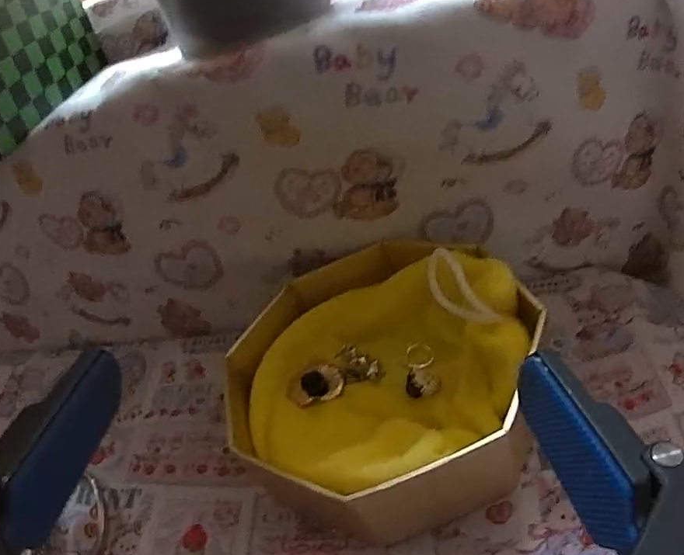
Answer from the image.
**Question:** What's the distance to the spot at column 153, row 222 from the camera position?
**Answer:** Around 21.5 cm

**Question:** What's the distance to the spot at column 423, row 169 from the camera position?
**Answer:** Around 19.7 cm

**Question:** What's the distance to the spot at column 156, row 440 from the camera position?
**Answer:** Around 21.3 cm

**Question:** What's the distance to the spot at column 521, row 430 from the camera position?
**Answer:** Around 14.3 cm

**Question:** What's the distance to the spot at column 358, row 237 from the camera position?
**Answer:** Around 22.1 cm

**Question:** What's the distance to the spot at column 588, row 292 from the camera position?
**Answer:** Around 22.1 cm

